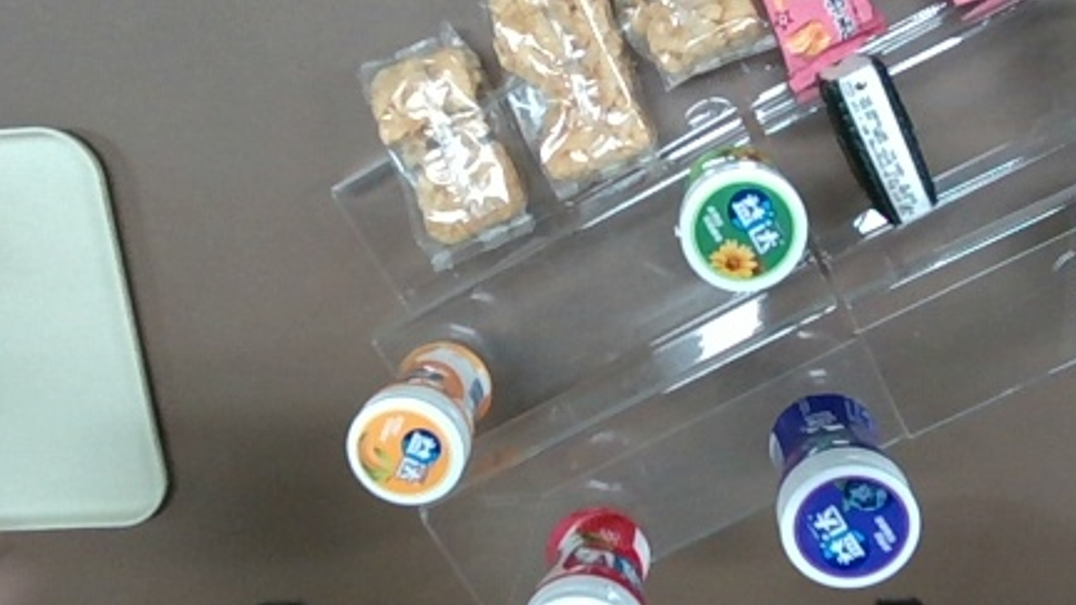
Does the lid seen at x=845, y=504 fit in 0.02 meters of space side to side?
no
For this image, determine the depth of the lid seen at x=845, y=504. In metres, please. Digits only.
0.376
